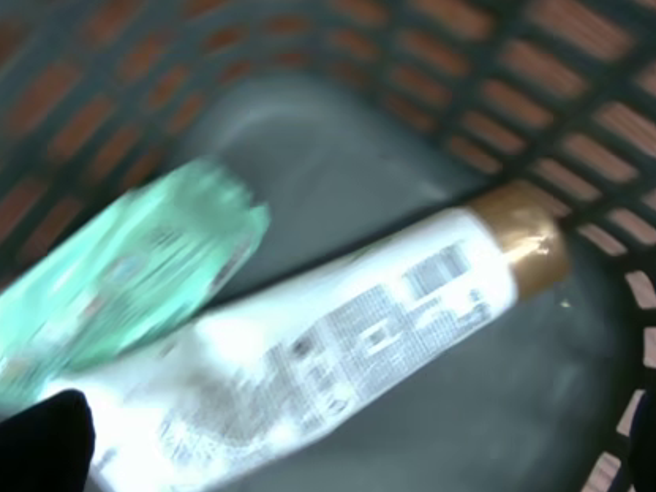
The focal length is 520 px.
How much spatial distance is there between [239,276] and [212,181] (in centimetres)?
5.1

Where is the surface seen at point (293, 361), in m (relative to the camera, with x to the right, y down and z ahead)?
(-0.014, 0.047, 0.209)

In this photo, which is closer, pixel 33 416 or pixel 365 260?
pixel 33 416

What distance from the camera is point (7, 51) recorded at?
0.483ft

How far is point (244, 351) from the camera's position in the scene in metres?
0.214

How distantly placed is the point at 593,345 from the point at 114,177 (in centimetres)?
22.6

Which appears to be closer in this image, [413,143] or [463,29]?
[463,29]

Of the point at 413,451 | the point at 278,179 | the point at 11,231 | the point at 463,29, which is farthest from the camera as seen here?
the point at 278,179

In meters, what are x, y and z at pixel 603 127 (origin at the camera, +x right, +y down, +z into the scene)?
(0.089, -0.038, 0.161)

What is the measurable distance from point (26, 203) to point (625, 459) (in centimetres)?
19.6

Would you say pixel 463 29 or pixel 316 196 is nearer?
pixel 463 29

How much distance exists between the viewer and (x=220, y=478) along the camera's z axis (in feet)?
0.688

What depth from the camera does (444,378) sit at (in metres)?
0.238

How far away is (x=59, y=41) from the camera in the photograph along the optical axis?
0.159m

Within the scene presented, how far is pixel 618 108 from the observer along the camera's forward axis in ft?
0.493

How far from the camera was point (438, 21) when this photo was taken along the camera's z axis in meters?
0.169

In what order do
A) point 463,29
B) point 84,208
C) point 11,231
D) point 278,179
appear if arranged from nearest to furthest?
point 463,29 < point 11,231 < point 84,208 < point 278,179

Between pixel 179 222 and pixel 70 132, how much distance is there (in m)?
0.051

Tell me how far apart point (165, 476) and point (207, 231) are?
99mm

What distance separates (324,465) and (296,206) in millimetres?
122

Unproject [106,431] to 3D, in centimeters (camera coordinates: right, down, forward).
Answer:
(-8.9, 7.4, 21.0)

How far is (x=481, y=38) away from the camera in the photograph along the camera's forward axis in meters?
0.163

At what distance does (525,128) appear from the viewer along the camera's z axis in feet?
0.613
